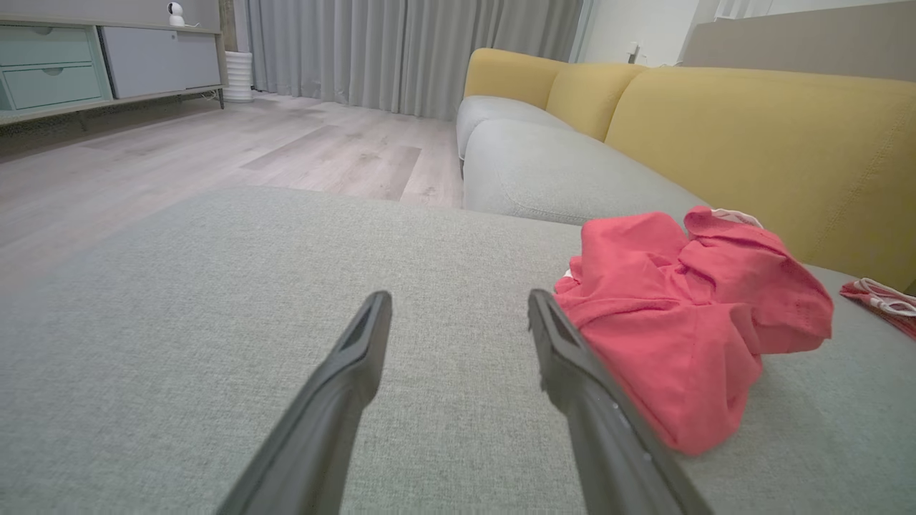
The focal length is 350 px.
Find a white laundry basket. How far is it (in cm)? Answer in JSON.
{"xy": [237, 94], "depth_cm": 266.4}
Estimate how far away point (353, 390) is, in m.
0.075
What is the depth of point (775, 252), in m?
0.216
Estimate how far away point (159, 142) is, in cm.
163.0
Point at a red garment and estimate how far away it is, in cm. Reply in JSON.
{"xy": [682, 305], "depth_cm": 20.5}
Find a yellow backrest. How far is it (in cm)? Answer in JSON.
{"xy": [787, 145], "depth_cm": 70.4}
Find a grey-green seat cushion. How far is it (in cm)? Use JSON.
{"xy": [167, 338], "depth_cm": 21.1}
